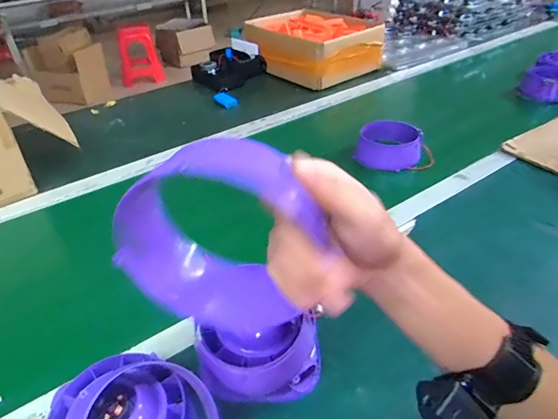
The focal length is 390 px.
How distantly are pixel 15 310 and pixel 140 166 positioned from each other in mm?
359

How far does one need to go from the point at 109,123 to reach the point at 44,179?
0.760 feet

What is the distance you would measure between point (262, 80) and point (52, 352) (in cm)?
87.0

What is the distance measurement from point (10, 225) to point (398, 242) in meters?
0.69

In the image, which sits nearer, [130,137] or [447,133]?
[130,137]

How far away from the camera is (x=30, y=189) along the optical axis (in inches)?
28.28

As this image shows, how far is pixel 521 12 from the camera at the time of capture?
4.836ft

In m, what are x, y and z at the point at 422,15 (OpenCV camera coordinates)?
(0.515, -0.703, 1.470)

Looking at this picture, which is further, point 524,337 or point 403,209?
point 403,209

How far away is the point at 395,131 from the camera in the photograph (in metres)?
0.81

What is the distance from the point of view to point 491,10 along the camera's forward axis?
4.586 feet

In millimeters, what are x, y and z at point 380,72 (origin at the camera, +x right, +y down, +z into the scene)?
(294, -402, 1181)

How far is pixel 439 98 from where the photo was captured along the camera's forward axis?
145.5 cm

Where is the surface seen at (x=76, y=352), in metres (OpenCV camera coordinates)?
(-0.371, 0.262, 0.692)

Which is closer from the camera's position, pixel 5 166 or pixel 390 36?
pixel 5 166

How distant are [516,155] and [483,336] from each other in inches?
23.33

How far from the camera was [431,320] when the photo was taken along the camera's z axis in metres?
0.30

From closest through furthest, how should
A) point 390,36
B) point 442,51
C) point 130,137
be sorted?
point 130,137 → point 442,51 → point 390,36

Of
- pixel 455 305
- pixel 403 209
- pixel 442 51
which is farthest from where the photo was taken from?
pixel 442 51

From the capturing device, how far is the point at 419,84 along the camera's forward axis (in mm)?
1446

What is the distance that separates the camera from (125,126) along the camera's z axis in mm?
963

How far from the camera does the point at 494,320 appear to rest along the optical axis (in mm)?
313

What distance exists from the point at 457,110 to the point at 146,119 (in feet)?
3.55
